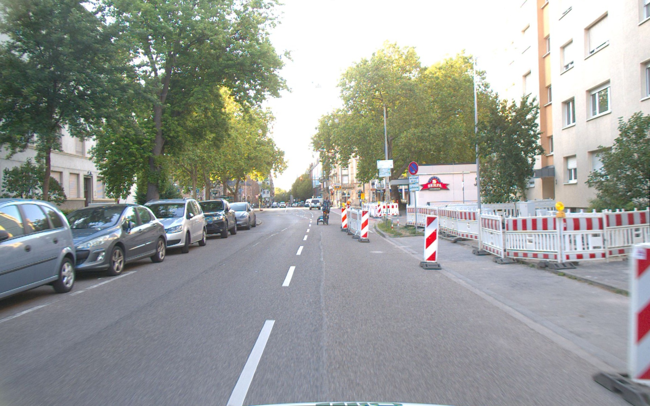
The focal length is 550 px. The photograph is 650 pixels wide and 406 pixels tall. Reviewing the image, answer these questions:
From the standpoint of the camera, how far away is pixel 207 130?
34.0 meters

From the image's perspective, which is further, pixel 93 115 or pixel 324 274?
pixel 93 115

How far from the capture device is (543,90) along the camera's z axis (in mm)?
32219

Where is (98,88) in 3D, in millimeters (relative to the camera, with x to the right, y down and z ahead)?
(-7480, -3412, 17611)

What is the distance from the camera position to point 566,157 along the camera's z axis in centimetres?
2881

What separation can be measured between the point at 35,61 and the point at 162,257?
8.93 meters

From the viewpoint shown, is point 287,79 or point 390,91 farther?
point 390,91

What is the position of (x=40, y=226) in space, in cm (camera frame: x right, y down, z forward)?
(-478, 42, 901)

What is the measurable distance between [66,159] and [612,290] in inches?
1479

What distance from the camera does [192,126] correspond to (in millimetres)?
33695

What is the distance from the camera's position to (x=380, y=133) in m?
58.4

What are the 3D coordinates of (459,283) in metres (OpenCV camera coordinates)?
(2.45, 1.51, 10.36)

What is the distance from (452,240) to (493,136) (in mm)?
8969

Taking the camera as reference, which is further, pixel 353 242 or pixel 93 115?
pixel 353 242

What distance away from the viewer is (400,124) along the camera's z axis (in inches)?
2285

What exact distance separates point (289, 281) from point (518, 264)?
18.7ft

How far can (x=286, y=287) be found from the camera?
965cm

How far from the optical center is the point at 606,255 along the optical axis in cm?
1184

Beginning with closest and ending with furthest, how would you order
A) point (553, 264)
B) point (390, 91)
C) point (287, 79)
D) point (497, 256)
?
point (553, 264)
point (497, 256)
point (287, 79)
point (390, 91)

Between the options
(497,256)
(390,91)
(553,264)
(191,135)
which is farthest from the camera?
(390,91)

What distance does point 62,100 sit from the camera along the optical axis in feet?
58.1

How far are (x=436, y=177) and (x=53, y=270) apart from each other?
1759 inches

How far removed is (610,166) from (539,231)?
6.93m
